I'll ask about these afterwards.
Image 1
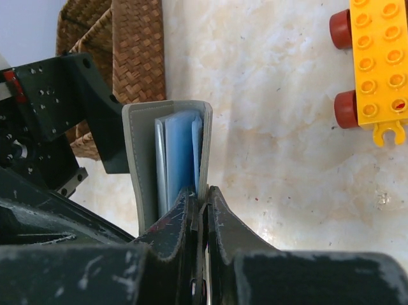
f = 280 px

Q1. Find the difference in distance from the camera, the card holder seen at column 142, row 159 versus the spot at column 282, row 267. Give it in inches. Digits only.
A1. 4.2

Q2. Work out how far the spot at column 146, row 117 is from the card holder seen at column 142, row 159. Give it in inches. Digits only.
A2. 0.8

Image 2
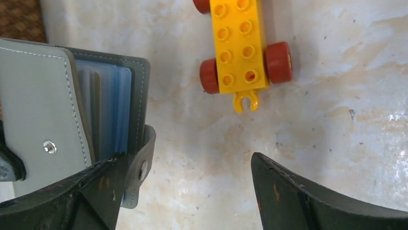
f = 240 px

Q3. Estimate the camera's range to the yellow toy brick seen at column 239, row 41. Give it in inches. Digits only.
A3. 6.5

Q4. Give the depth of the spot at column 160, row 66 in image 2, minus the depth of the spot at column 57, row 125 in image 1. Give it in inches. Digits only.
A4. 1.3

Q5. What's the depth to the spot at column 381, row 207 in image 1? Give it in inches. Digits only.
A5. 7.4

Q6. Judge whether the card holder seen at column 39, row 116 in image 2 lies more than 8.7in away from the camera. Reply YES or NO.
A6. NO

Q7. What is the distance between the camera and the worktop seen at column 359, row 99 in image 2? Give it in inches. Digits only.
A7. 6.3

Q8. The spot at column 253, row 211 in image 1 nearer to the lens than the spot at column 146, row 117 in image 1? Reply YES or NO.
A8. NO

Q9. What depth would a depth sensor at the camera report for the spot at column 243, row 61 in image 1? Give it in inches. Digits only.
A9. 11.3

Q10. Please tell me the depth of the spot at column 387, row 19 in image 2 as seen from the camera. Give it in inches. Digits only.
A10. 6.0

